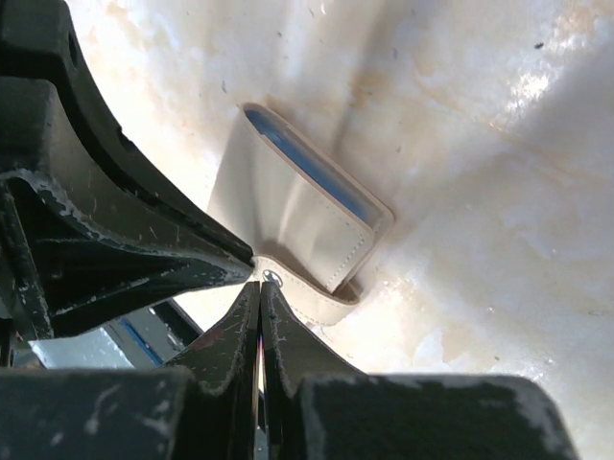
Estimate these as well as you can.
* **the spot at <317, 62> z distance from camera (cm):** 15.0
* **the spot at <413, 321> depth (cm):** 16.9
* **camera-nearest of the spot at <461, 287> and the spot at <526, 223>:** spot at <526, 223>
